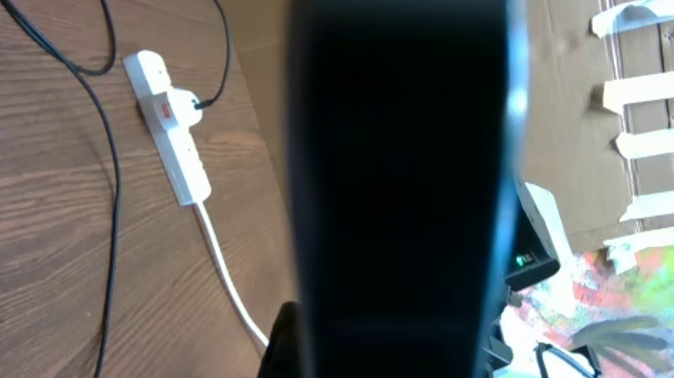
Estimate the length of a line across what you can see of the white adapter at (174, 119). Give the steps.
True span ~ 20.4 cm
Opposite edges: (147, 50), (206, 197)
Span in the image = sqrt((206 - 147)**2 + (197 - 50)**2) = 158 px
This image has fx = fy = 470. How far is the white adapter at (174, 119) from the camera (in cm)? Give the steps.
Distance from the camera = focal length * true span / span in the image = 470 * 20.4 / 158 = 60.7 cm
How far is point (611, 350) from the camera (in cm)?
110.9
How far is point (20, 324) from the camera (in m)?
0.373
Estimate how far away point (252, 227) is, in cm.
83.7
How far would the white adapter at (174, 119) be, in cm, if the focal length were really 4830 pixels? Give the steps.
Distance from the camera = focal length * true span / span in the image = 4830 * 20.4 / 158 = 623.6 cm
